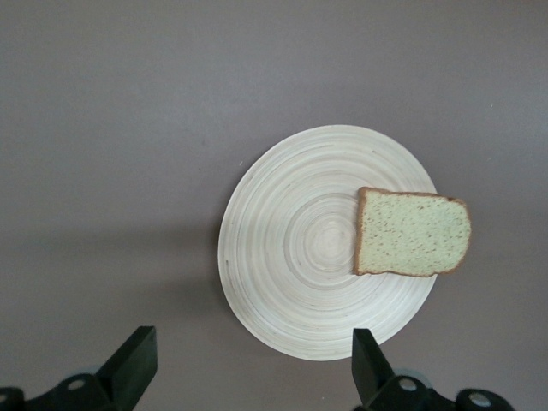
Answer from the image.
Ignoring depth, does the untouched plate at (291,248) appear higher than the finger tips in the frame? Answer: Yes
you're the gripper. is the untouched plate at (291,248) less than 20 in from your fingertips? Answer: Yes
